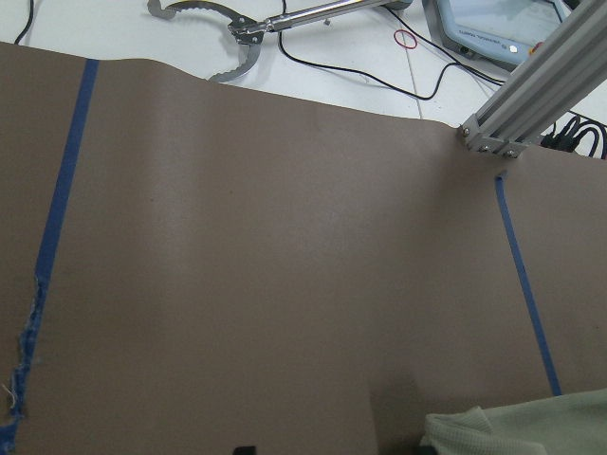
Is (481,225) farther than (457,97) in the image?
No

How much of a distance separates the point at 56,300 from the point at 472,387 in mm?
307

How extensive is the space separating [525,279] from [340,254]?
0.188 m

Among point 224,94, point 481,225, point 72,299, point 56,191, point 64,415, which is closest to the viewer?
point 64,415

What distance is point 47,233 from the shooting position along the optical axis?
29.8 centimetres

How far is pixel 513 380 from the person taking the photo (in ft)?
1.180

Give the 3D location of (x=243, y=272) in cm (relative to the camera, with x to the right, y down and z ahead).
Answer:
(-4.5, 3.2, 32.9)

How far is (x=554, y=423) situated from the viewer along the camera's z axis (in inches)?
13.89

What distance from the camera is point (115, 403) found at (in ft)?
0.870

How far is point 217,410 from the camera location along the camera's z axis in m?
0.281

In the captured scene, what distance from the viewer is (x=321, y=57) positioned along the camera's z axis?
629 millimetres

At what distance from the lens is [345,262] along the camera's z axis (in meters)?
0.361

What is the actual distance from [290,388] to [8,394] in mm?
168

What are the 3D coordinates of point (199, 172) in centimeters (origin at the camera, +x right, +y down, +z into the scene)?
(-8.4, -4.7, 35.7)

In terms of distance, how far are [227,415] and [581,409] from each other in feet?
0.973

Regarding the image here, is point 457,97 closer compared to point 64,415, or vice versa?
point 64,415

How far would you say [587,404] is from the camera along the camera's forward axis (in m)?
0.372

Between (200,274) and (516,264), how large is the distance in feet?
0.965

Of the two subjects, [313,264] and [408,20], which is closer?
[313,264]

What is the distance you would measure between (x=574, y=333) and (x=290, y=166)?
0.300 metres

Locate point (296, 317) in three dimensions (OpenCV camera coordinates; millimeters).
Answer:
(-6, 64, 326)

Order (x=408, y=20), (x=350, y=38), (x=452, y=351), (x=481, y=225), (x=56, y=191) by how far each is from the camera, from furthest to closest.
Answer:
(x=408, y=20) → (x=350, y=38) → (x=481, y=225) → (x=452, y=351) → (x=56, y=191)

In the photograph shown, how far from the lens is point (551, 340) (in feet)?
1.282
